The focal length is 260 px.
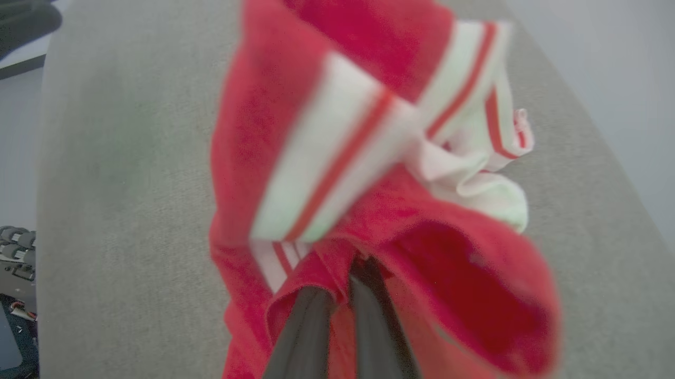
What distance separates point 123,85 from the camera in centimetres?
22.6

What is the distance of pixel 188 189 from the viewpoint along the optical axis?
18.7 centimetres

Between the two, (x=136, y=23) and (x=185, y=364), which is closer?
(x=185, y=364)

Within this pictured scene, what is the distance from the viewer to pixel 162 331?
162 mm

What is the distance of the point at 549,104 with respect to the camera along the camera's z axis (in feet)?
0.71

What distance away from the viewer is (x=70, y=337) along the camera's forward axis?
0.565 ft

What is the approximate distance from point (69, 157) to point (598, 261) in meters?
0.42

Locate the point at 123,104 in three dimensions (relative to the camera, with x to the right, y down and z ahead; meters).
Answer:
(-0.184, -0.072, 0.219)

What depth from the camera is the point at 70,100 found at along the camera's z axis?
23.1 cm

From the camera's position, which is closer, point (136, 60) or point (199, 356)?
point (199, 356)

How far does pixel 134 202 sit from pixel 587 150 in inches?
13.94

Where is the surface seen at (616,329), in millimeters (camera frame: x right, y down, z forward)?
(186, 94, 160)

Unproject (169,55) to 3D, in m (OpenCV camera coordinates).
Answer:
(-0.151, -0.121, 0.232)

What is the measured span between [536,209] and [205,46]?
30.4cm

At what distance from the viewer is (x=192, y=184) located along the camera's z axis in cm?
18.8

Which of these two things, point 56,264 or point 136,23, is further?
point 136,23

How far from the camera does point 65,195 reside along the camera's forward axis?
20.4cm

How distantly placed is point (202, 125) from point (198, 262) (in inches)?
4.13

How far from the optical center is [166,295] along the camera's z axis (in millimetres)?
168

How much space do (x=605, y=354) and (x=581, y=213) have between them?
9.4 cm

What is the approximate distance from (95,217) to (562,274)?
34.0 cm
